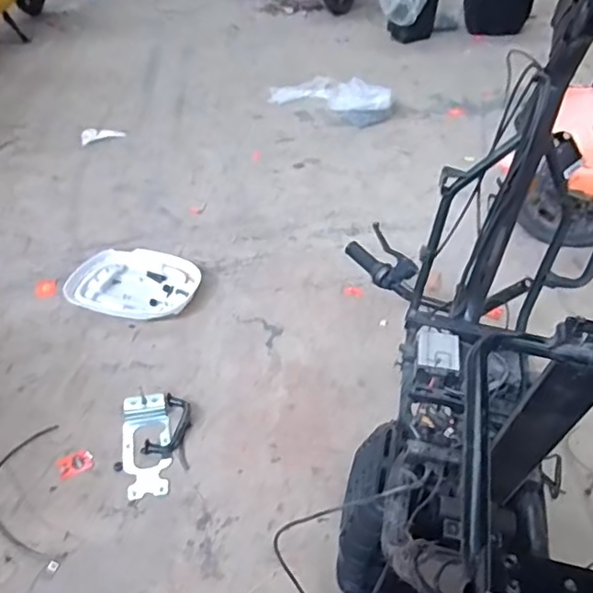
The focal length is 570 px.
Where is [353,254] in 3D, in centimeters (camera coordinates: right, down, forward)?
(13.2, -8.8, 138.7)

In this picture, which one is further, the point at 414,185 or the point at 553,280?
the point at 414,185

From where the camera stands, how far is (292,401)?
4.273 ft

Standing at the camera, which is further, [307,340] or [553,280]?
[307,340]

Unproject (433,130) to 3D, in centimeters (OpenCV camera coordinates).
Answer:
(53.4, -63.0, 239.7)

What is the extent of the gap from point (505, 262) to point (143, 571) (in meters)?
1.34

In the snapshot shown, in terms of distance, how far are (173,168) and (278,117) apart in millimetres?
551

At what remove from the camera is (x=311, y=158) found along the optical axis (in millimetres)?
2210

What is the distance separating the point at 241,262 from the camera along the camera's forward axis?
173.4cm

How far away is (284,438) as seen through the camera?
1215 millimetres

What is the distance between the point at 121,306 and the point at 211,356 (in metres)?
0.31

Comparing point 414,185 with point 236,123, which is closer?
point 414,185

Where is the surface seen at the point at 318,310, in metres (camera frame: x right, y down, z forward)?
(0.057, 0.048, 1.550)

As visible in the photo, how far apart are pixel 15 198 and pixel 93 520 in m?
1.35

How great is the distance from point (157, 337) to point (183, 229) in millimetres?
519

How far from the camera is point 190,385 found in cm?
134.0

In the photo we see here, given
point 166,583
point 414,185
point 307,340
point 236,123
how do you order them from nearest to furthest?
point 166,583, point 307,340, point 414,185, point 236,123

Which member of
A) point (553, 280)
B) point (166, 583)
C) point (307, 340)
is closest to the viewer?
point (166, 583)

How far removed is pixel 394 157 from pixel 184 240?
2.890 feet

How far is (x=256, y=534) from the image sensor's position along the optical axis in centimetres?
102.7

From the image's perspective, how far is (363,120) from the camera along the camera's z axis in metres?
2.48

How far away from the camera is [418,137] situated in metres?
2.35

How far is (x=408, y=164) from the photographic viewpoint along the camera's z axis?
7.133ft
